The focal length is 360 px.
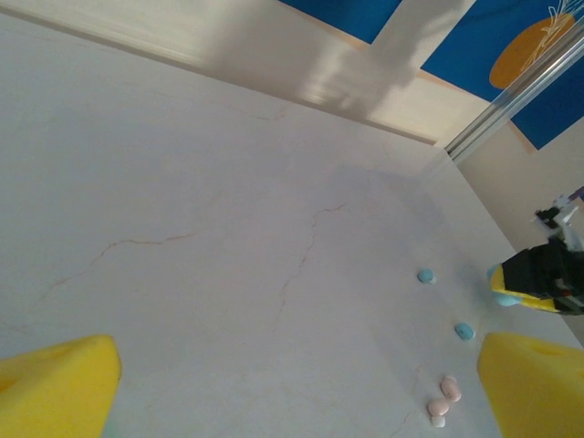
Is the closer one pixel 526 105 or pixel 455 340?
pixel 455 340

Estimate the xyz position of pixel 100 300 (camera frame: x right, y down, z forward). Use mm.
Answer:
(-141, 60, 262)

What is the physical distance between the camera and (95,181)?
32.0 cm

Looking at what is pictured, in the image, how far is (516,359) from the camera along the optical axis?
7.9cm

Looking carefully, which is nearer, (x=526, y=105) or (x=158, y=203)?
(x=158, y=203)

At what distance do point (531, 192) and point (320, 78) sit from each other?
0.506 meters

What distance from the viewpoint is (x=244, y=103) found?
51.8cm

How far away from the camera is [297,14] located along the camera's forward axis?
50.1cm

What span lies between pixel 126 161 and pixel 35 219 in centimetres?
10.1

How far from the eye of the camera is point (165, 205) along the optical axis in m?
0.342

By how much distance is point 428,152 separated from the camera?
0.767 meters

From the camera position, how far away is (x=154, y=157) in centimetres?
37.2

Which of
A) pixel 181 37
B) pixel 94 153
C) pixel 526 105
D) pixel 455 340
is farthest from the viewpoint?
pixel 526 105

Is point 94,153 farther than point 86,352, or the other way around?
point 94,153

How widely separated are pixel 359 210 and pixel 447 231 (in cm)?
19.3

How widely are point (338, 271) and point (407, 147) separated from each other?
0.421m

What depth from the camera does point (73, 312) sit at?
24.8cm

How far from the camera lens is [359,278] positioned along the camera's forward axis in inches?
16.38

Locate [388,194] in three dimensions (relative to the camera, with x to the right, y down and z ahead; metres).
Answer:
(0.152, -0.038, 0.569)

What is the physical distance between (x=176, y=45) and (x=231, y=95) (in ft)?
0.316

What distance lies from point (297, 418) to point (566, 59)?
816mm

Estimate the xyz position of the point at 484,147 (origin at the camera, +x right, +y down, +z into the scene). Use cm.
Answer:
(44.7, -16.6, 83.2)

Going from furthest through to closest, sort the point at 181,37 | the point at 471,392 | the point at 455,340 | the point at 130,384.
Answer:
the point at 181,37
the point at 455,340
the point at 471,392
the point at 130,384
